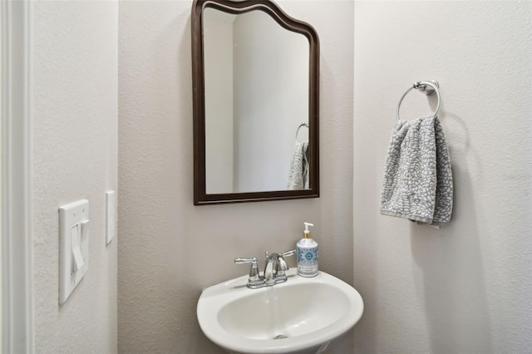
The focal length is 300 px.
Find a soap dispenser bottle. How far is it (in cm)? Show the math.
Position in the image: (307, 254)
Edge pixels: (307, 223), (307, 276)
Span in pixels = 276 − 223 = 53 px
Physical span ≈ 16.6 cm
Depth = focal length × physical span / span in pixels = 300 × 16.6 / 53 = 94.0 cm
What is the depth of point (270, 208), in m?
0.98
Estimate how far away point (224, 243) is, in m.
0.91
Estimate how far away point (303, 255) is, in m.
0.95
